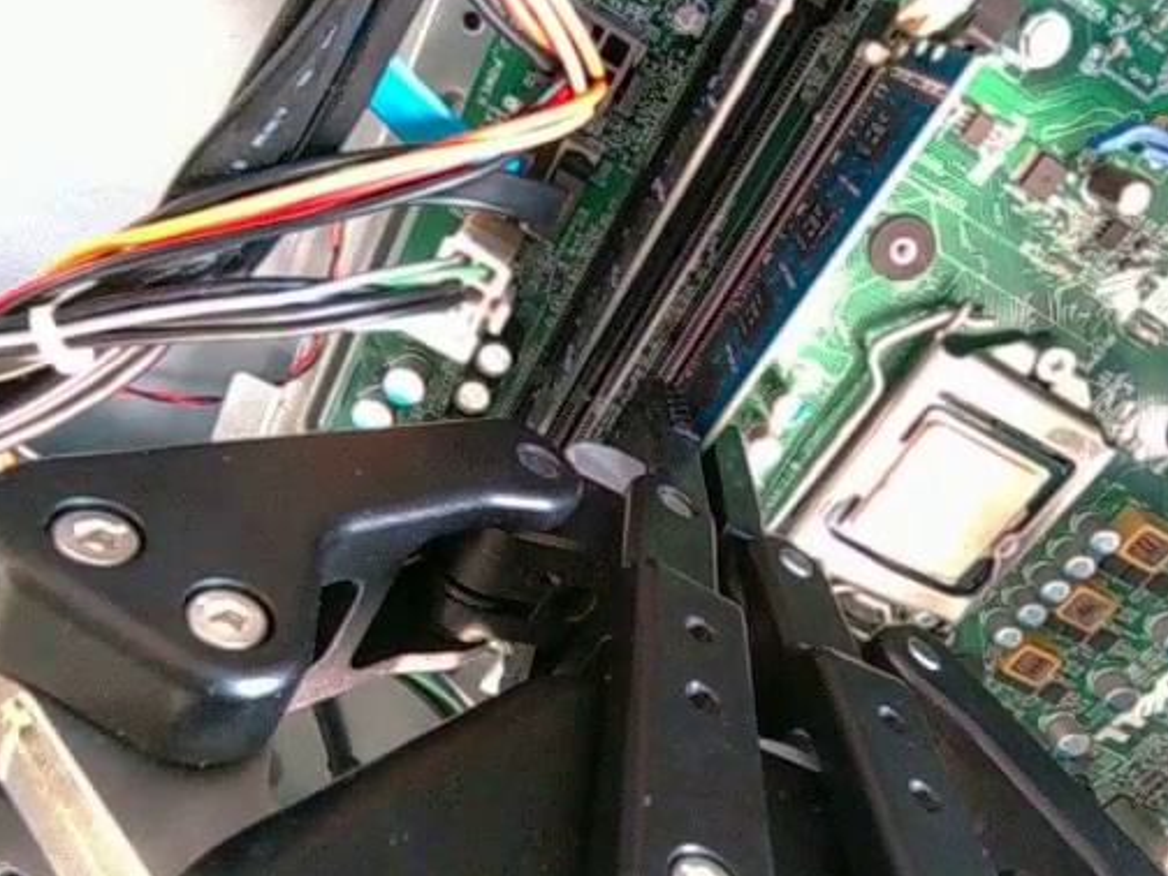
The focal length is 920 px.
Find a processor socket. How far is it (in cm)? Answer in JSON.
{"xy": [974, 455], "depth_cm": 18.3}
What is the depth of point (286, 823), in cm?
6.4
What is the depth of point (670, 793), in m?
0.074
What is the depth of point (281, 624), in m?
0.076
